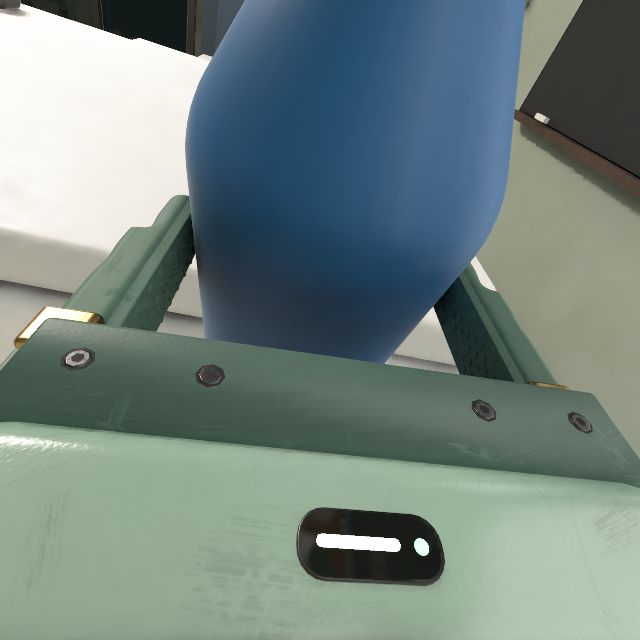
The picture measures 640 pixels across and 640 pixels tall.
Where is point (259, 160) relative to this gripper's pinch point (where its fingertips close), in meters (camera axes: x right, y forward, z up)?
(-0.014, -0.072, 0.003)

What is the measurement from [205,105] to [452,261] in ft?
0.238

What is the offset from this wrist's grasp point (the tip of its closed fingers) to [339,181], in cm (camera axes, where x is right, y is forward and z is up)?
(0.3, -7.5, -0.3)

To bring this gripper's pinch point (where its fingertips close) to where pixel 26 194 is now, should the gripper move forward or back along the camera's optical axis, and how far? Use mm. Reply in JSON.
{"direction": "forward", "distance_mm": 179}

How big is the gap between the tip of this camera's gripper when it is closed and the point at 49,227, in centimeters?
28.5

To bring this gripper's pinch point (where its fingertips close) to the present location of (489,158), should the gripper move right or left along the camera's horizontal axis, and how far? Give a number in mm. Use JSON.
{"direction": "right", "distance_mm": 38}

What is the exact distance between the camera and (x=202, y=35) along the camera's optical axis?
2.541 m

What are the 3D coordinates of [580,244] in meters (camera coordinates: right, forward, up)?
(0.747, 1.017, 0.216)

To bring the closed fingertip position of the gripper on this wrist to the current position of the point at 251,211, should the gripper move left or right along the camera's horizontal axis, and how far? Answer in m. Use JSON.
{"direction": "left", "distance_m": 0.017}

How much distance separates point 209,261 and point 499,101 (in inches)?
3.37

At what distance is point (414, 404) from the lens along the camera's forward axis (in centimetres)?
6.4

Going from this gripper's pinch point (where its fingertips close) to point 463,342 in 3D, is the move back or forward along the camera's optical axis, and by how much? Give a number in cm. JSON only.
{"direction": "back", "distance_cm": 2.7}

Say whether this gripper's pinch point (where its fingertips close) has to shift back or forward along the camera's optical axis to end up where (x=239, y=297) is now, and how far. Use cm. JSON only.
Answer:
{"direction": "back", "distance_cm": 4.0}

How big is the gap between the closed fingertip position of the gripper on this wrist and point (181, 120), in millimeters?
563

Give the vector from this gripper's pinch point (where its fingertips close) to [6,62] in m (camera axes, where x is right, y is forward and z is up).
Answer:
(-0.481, 0.394, 0.363)

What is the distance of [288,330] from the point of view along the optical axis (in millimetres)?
111

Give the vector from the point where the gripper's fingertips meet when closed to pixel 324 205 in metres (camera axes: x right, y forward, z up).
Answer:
(0.000, -0.073, -0.007)

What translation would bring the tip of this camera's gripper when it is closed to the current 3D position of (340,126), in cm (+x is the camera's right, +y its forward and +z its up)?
(0.3, -7.9, 0.6)

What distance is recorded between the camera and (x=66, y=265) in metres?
0.309

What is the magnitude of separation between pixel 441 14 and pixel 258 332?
0.091 meters
